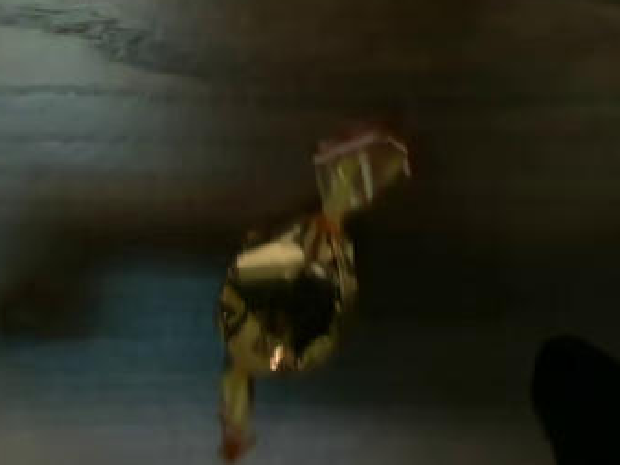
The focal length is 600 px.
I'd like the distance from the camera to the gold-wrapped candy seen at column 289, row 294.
Roughly 94 mm.
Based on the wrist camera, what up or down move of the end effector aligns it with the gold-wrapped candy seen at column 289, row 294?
9 mm up.
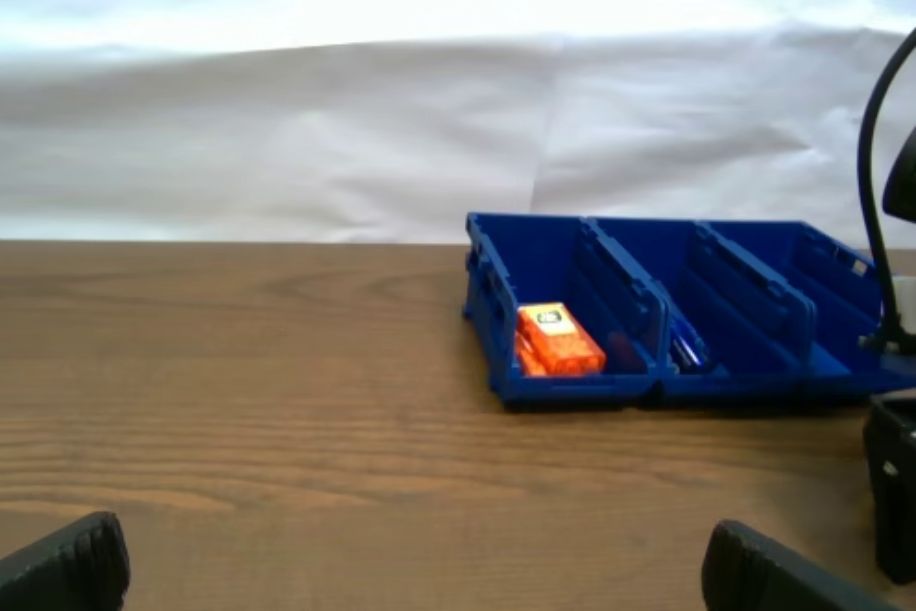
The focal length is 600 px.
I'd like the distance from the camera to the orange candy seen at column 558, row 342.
Roughly 391 mm.
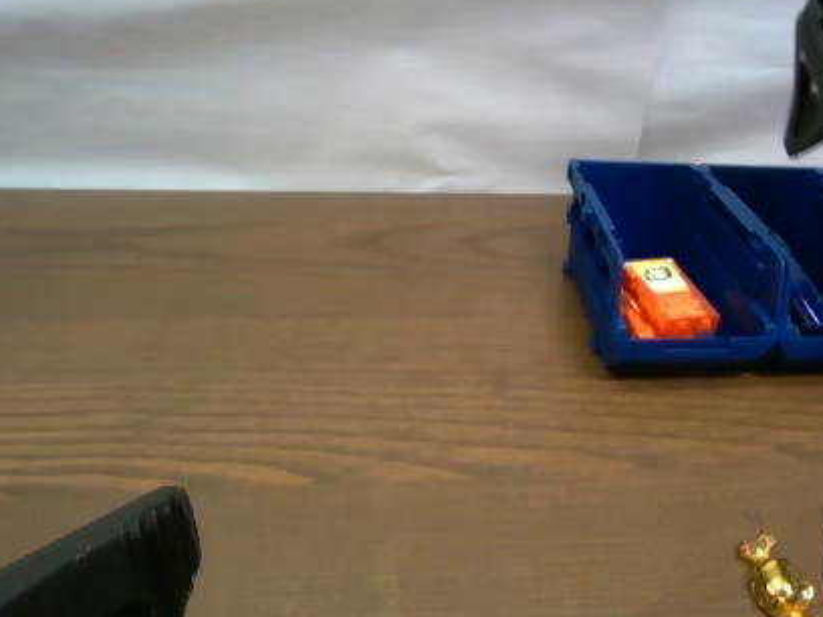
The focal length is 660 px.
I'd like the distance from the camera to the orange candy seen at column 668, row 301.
Roughly 391 mm.
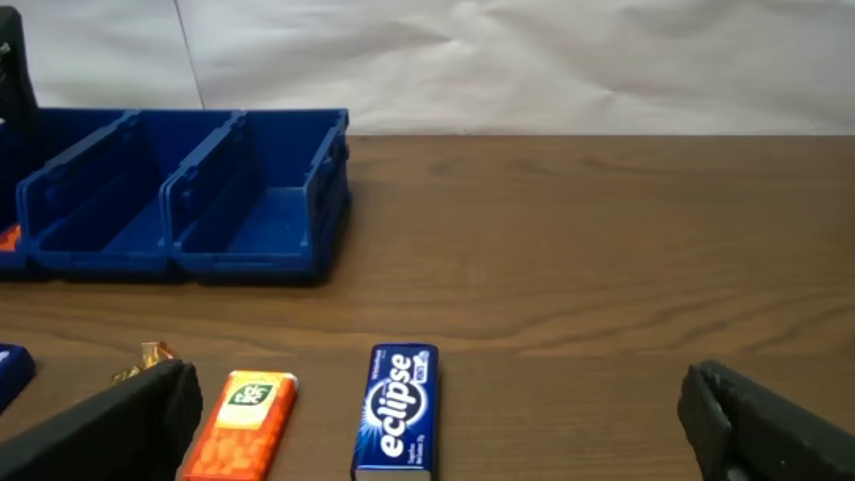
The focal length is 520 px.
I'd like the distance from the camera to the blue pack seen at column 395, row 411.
Roughly 258 mm.
